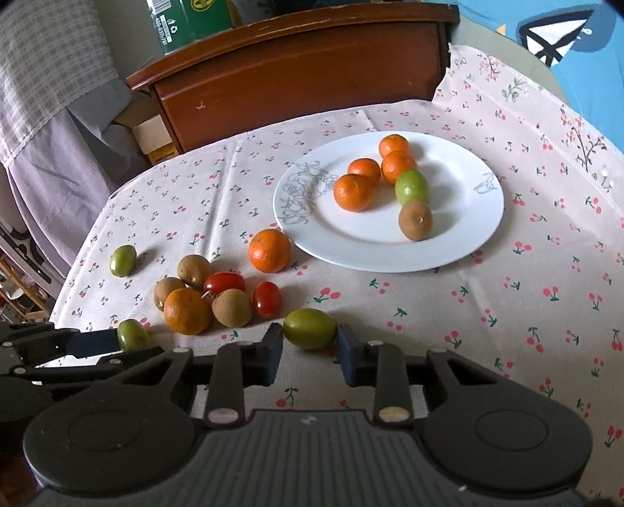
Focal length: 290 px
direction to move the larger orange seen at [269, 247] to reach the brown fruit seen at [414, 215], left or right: right
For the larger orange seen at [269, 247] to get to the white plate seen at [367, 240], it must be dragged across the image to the right.
